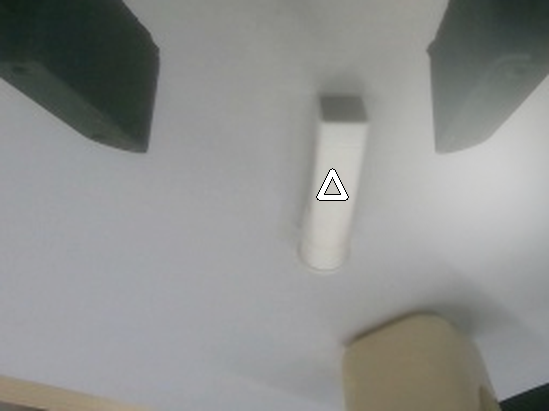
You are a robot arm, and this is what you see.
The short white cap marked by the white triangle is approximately 2.0 cm in width.
